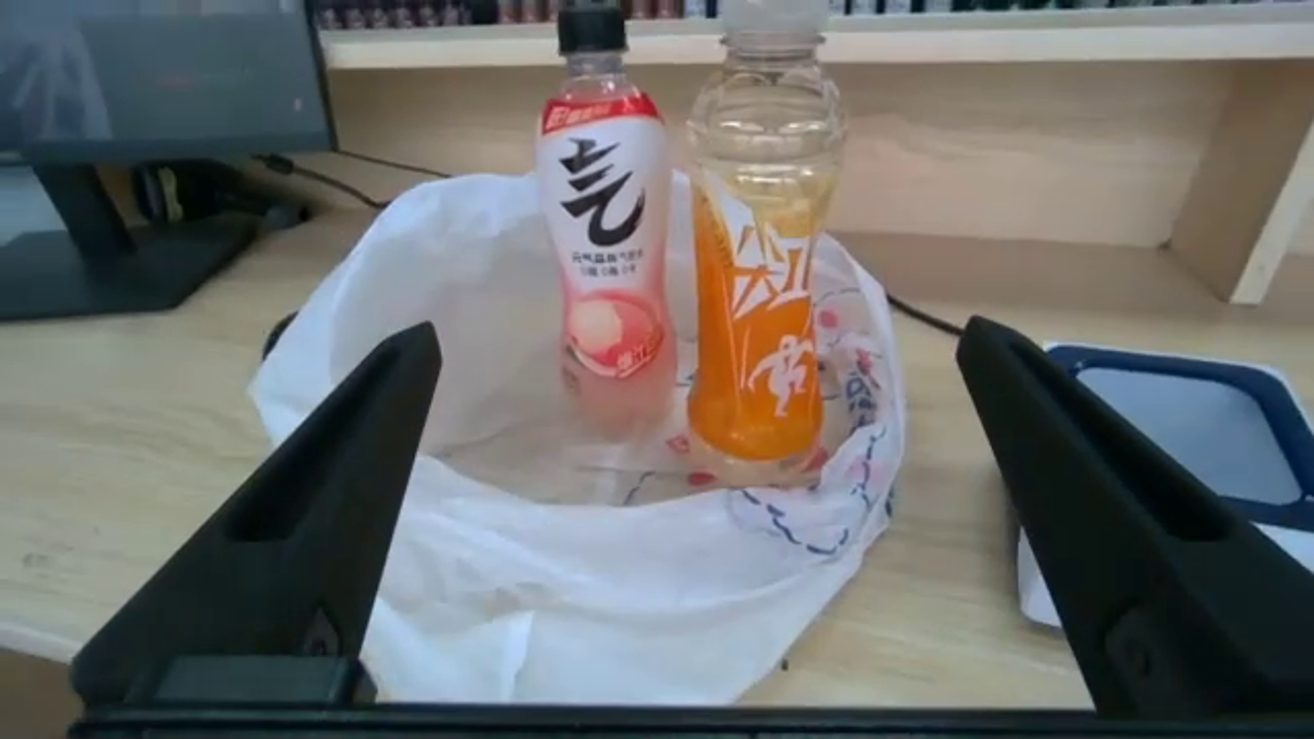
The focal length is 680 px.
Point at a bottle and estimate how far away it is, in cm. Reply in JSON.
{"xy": [600, 157], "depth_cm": 29.5}
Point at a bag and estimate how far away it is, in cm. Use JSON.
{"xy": [600, 581], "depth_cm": 24.8}
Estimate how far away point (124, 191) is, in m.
0.69
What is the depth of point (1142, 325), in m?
0.46
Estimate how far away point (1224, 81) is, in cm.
48.4
